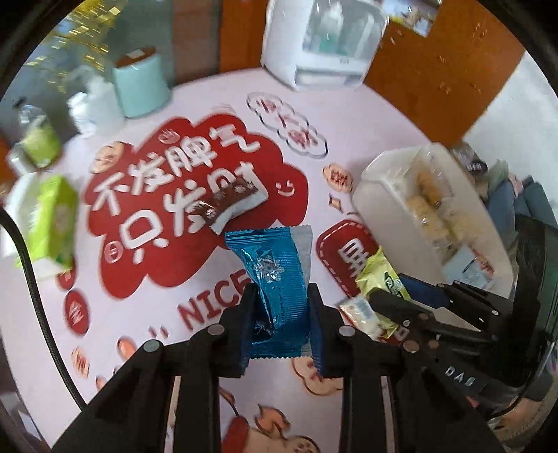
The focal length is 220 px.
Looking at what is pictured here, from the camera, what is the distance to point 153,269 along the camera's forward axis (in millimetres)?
223

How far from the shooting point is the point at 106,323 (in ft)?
0.597

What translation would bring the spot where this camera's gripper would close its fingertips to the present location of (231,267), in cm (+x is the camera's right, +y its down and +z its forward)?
(-5.2, 0.1, 11.1)

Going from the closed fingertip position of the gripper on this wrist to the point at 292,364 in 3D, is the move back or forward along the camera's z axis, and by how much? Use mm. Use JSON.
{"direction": "forward", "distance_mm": 76}

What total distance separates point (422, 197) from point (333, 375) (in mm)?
351

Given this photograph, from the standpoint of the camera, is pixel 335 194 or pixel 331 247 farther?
pixel 335 194

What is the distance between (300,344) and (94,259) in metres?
0.280

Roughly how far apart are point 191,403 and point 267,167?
0.307 metres

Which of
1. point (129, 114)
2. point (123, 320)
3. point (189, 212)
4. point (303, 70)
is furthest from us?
point (303, 70)

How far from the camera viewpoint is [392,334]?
0.237 meters

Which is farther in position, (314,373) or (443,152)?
(443,152)

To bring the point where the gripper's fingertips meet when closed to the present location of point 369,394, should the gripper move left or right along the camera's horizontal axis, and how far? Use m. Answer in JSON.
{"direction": "right", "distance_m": 0.027}

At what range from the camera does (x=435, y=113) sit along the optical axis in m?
1.167

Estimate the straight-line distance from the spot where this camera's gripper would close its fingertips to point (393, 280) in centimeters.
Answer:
10.6

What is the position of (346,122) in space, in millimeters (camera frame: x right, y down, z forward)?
(152, -249, 404)

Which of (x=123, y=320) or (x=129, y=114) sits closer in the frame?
(x=123, y=320)

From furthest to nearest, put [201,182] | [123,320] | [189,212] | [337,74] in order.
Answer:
1. [337,74]
2. [201,182]
3. [189,212]
4. [123,320]

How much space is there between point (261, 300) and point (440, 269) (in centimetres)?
20.6

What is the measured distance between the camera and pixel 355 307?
0.761ft

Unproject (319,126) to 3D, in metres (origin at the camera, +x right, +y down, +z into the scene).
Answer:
(0.084, -0.216, 0.378)

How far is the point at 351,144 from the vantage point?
1.220 ft

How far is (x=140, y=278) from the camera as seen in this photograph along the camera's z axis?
0.215 m

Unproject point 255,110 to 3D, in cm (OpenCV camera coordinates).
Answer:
(-4.4, -24.8, 37.0)

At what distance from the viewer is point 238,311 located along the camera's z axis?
3.66 inches

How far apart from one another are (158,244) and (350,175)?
1.005 ft

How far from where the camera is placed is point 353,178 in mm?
332

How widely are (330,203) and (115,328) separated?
0.333m
